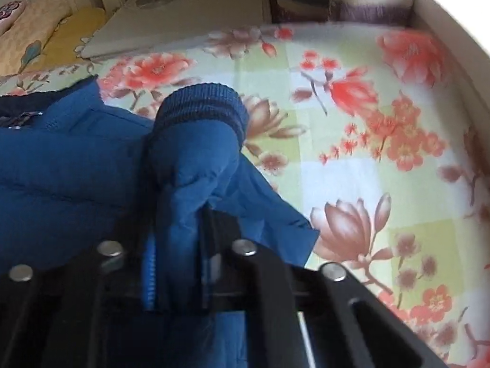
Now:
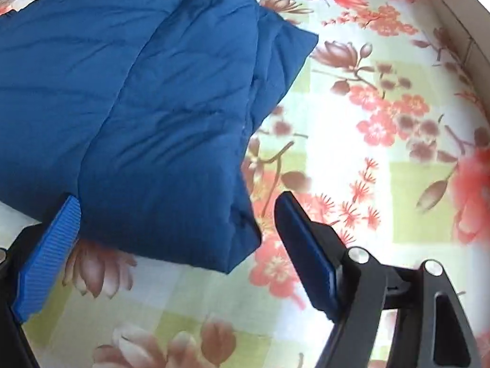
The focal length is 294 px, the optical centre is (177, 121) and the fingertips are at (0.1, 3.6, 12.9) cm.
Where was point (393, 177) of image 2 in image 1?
out of view
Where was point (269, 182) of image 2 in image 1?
out of view
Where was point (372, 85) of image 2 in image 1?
[386, 286]
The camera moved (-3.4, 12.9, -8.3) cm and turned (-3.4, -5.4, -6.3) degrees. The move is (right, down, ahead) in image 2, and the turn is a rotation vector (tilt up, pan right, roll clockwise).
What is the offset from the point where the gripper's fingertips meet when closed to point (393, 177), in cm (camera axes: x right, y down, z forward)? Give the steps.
Match in image 1: out of view, so can't triangulate
Depth by eye ≈ 13.8 cm
Right of the camera ≈ 12.9 cm
Down from the camera ≈ 3.3 cm
Offset = (right, down, depth) - fingertips = (12.9, 3.3, 13.8) - (0.1, 3.6, 12.9) = (12.8, -0.3, 0.9) cm
Between the fingers? no
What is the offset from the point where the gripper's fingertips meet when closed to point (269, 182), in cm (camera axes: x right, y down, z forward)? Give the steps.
Match in image 1: out of view, so can't triangulate
Depth by eye ≈ 16.3 cm
Right of the camera ≈ 5.4 cm
Down from the camera ≈ 3.6 cm
Offset = (right, down, depth) - fingertips = (5.4, 3.6, 16.3) - (0.1, 3.6, 12.9) = (5.3, 0.0, 3.4) cm
Between the fingers? no
